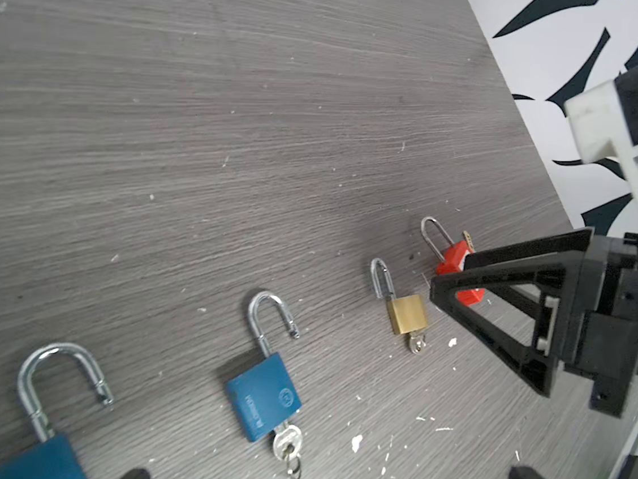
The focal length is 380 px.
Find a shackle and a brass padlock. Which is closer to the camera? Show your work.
Shackle: pixel (61, 348), depth ≈ 17.9 cm
Brass padlock: pixel (409, 317), depth ≈ 31.1 cm
Comparison: 17.9 < 31.1
Closer: shackle
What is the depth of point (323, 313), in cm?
27.6
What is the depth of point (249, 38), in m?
0.318
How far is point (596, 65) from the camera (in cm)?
57.7
